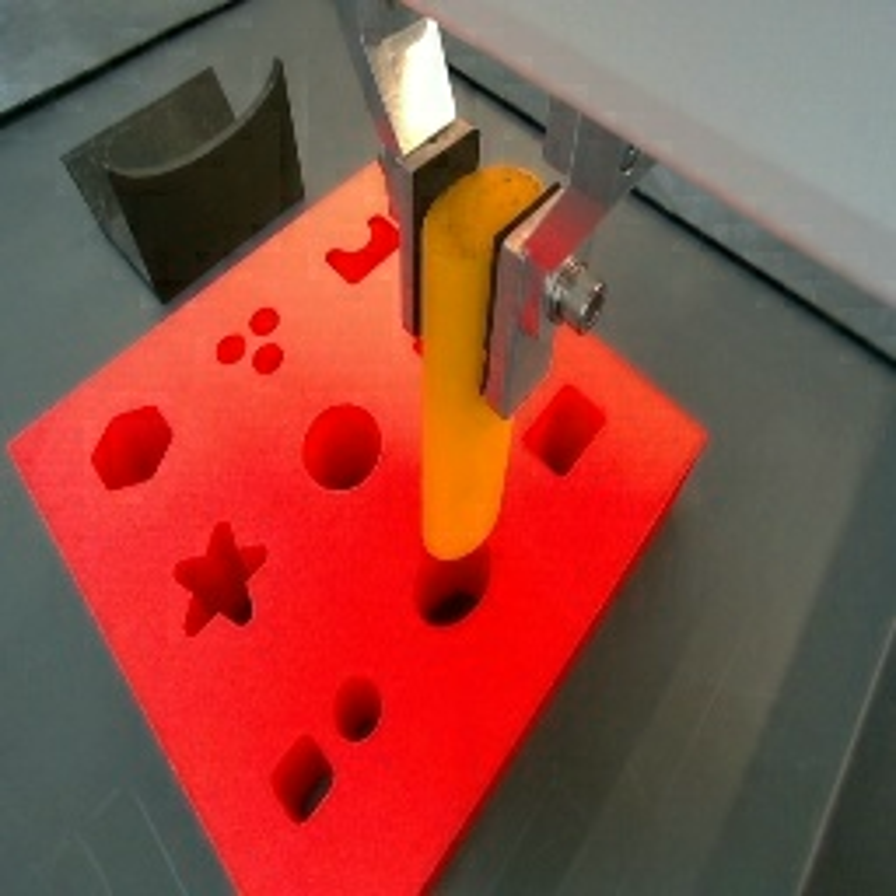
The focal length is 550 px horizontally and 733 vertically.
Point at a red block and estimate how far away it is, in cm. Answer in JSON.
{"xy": [334, 701], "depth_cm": 19.9}
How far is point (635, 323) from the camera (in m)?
0.345
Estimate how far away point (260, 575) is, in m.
0.219
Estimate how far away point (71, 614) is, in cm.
26.5
